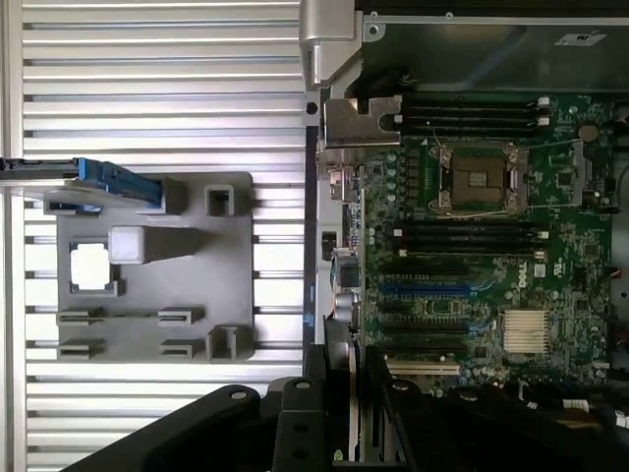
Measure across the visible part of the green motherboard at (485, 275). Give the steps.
Real size ≈ 30.2 cm
Edges: (485, 94), (485, 383)
Size in pixels = 383 − 94 = 289 px
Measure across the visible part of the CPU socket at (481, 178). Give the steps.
Real size ≈ 8.3 cm
Edges: (441, 178), (524, 179)
Size in pixels = √((524 − 441)² + (179 − 178)²) = 83 px
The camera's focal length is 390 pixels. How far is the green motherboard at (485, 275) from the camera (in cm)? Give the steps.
Depth = focal length × real size ÷ size in pixels = 390 × 30.2 ÷ 289 = 40.8 cm
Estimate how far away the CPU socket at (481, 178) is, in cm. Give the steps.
Depth = focal length × real size ÷ size in pixels = 390 × 8.3 ÷ 83 = 39.0 cm
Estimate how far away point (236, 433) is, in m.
0.094
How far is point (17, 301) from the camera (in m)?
0.436
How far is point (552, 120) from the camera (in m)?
0.399
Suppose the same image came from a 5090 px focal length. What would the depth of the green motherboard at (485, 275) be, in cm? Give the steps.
Depth = focal length × real size ÷ size in pixels = 5090 × 30.2 ÷ 289 = 531.9 cm
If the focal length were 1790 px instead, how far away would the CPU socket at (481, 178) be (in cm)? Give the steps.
Depth = focal length × real size ÷ size in pixels = 1790 × 8.3 ÷ 83 = 179.0 cm
